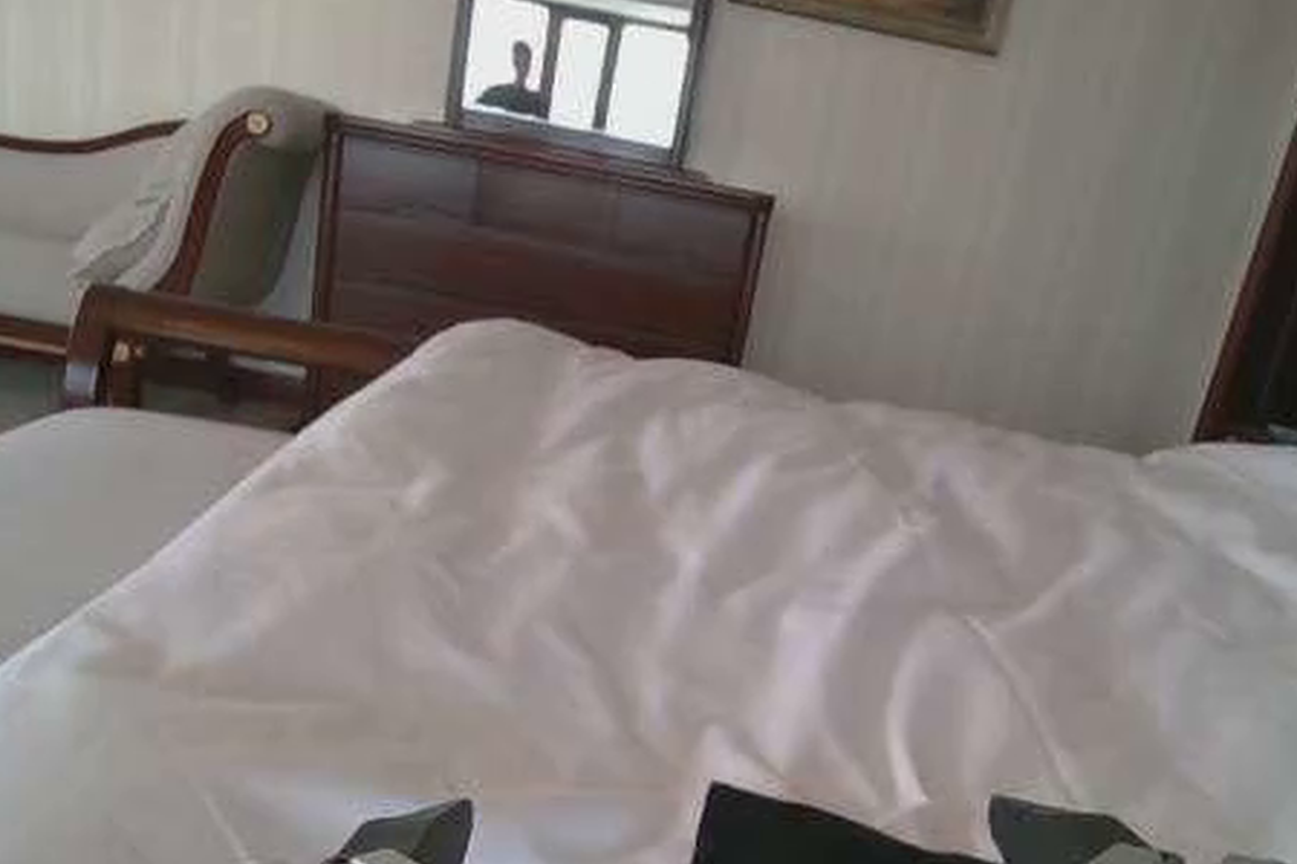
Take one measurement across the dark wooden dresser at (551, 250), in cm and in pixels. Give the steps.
Real size ≈ 112.8 cm
Edges: (322, 227), (756, 272)
Apparent size = √((756 - 322)² + (272 - 227)²) = 436 px
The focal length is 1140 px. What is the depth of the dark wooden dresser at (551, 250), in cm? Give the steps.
Depth = focal length × real size / apparent size = 1140 × 112.8 / 436 = 294.9 cm
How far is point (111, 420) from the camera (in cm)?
143.8
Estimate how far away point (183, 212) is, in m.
2.645
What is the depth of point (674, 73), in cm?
325.5
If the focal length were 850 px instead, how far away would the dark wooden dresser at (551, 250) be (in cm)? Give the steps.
Depth = focal length × real size / apparent size = 850 × 112.8 / 436 = 219.9 cm
